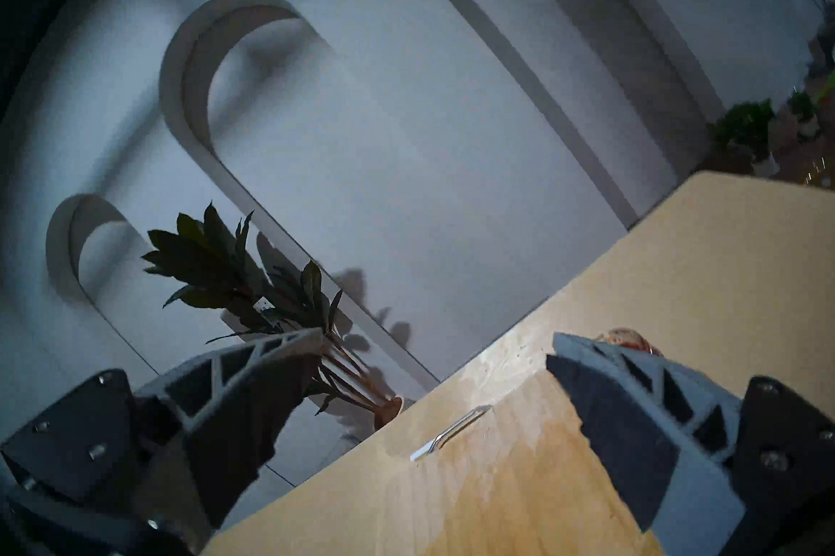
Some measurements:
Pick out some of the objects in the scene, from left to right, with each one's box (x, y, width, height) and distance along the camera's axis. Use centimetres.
1. green potted plant: [143, 204, 262, 225], 136.6 cm
2. brown round object: [595, 327, 69, 30], 23.2 cm
3. green potted plant: [712, 99, 67, 78], 131.4 cm

